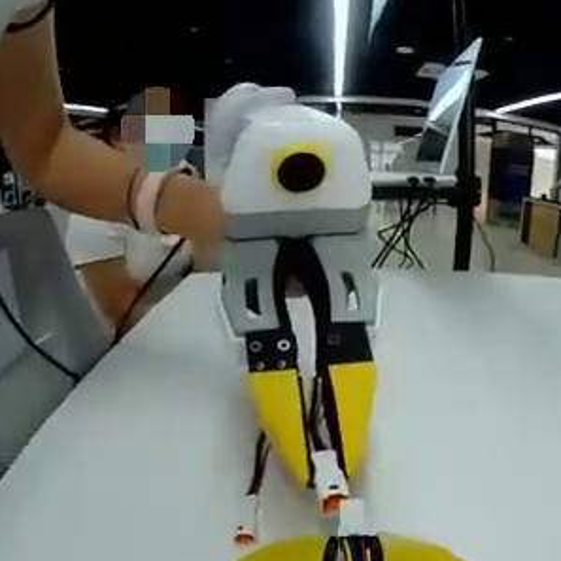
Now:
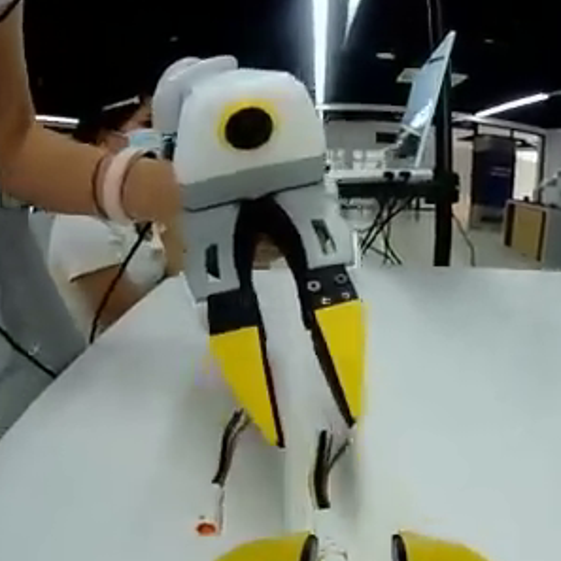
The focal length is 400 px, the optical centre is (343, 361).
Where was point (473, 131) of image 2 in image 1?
[492, 127]
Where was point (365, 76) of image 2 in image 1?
[385, 70]
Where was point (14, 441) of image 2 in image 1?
[41, 444]
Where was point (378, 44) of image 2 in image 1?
[399, 39]
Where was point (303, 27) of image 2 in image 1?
[323, 20]
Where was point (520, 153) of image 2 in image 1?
[538, 151]
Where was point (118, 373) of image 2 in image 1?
[143, 376]
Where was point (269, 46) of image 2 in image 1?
[290, 39]
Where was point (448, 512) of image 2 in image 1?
[463, 526]
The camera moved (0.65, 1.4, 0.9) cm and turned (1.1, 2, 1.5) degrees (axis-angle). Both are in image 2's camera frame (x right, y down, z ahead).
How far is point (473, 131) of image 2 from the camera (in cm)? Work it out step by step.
Same point in image 1: (492, 127)
Lens distortion: too large to triangulate
Estimated depth ≈ 509.3 cm
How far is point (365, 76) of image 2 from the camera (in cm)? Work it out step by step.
Same point in image 1: (385, 70)
Lens distortion: too large to triangulate
Estimated depth ≈ 445.6 cm
